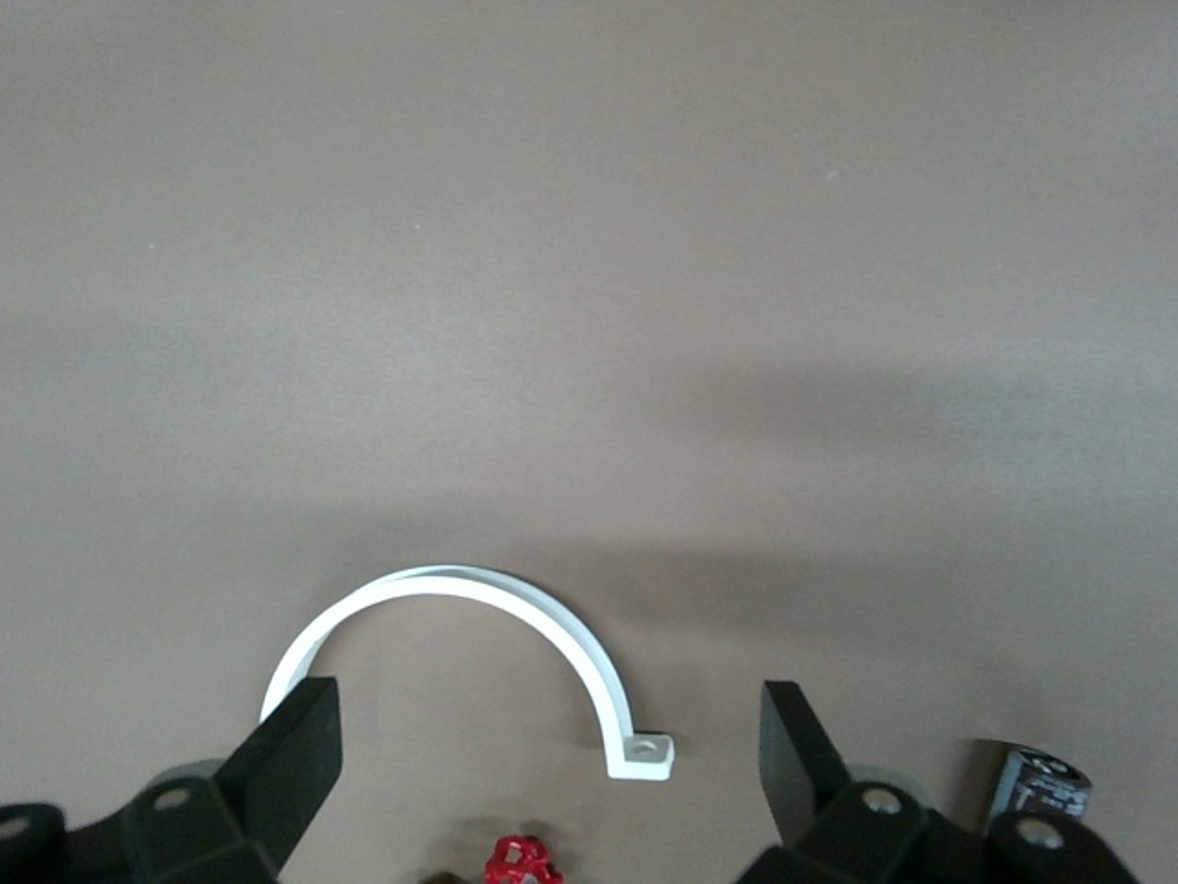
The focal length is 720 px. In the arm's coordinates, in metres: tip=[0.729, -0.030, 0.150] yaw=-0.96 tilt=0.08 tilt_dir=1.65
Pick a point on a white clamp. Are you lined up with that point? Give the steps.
White clamp: pixel (575, 641)
Going straight down, the gripper lands at: (595, 573)
Error right in the picture ~ -0.007 m
Error up in the picture ~ -0.023 m
Picture right, in the arm's axes = (cos(yaw), sin(yaw)) = (cos(-0.96), sin(-0.96)) = (0.574, -0.819)
Picture up, in the arm's axes = (-sin(yaw), cos(yaw)) = (0.819, 0.574)
Move = error right * picture right + error up * picture up = -0.007 * (0.574, -0.819) + (-0.023) * (0.819, 0.574) = (-0.023, -0.007) m
Goal = tip + move = (0.729, -0.030) + (-0.023, -0.007) = (0.706, -0.037) m
Distance to move = sqrt((-0.023)**2 + (-0.007)**2) = 0.024 m
Lined up (within 0.02 m)? 0.024 >= 0.02, so no
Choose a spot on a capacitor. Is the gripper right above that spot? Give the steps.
Capacitor: pixel (1031, 789)
Going straight down, the gripper lands at: (595, 573)
Error right in the picture ~ 0.177 m
Error up in the picture ~ -0.085 m
Picture right, in the arm's axes = (cos(yaw), sin(yaw)) = (cos(-0.96), sin(-0.96)) = (0.574, -0.819)
Picture up, in the arm's axes = (-sin(yaw), cos(yaw)) = (0.819, 0.574)
Move = error right * picture right + error up * picture up = 0.177 * (0.574, -0.819) + (-0.085) * (0.819, 0.574) = (0.032, -0.194) m
Goal = tip + move = (0.729, -0.030) + (0.032, -0.194) = (0.761, -0.224) m
Distance to move = sqrt(0.032**2 + (-0.194)**2) = 0.197 m
Lined up (within 0.02 m)? 0.197 >= 0.02, so no
